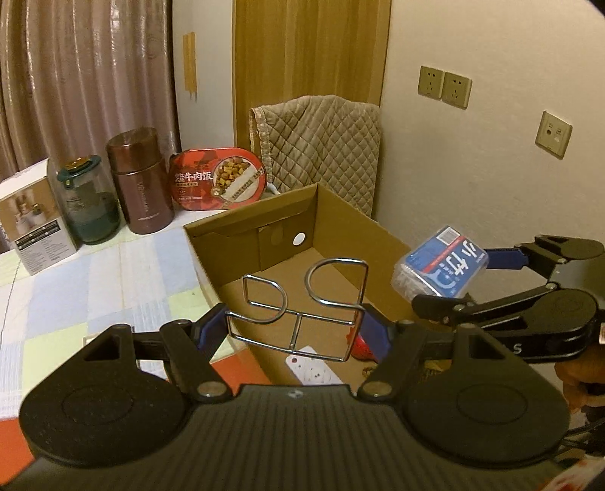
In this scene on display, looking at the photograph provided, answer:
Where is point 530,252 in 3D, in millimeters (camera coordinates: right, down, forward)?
(190, 10, 171)

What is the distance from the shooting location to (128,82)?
0.97 metres

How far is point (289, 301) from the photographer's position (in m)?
0.41

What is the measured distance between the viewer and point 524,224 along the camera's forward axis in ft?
1.82

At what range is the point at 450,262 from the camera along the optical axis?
0.20 meters

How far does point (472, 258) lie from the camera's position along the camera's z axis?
0.20 m

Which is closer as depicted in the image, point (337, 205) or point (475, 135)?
point (337, 205)

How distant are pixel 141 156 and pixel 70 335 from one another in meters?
0.33

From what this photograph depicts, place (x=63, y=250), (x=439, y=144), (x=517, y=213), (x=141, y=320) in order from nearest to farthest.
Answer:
1. (x=141, y=320)
2. (x=63, y=250)
3. (x=517, y=213)
4. (x=439, y=144)

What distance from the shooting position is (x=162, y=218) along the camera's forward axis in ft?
1.71

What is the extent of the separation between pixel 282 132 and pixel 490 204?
58.0cm

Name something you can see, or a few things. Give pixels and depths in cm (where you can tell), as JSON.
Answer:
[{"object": "brown flask", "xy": [140, 181], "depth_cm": 45.7}, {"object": "counter", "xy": [114, 272], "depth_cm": 42.8}, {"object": "white power strip", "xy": [312, 370], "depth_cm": 31.3}, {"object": "wire rack", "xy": [295, 332]}, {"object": "cardboard box", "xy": [356, 230], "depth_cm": 38.7}, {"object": "red meal tub", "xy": [217, 179], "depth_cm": 55.5}]

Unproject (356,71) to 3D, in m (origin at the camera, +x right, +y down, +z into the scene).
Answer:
(0.175, -0.493, 0.705)

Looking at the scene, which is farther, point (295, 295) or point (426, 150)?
point (426, 150)

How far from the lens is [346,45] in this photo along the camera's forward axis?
0.64m

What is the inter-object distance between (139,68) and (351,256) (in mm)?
1300

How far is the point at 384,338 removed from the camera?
0.363 feet

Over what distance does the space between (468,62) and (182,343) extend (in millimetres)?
822
